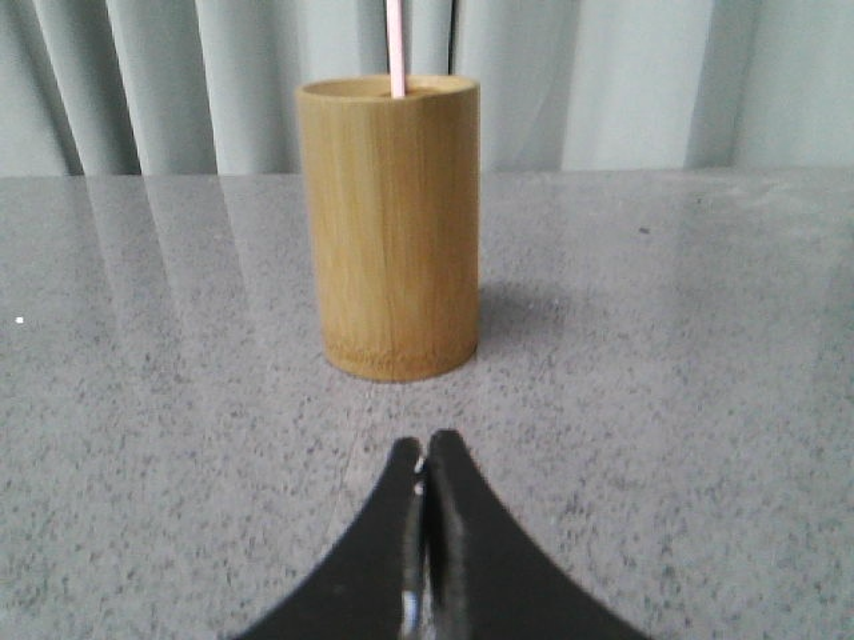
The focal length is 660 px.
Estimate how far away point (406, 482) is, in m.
0.094
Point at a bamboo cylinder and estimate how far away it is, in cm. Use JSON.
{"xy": [390, 166], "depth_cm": 25.7}
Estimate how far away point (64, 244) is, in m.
0.504
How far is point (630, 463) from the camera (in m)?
0.249
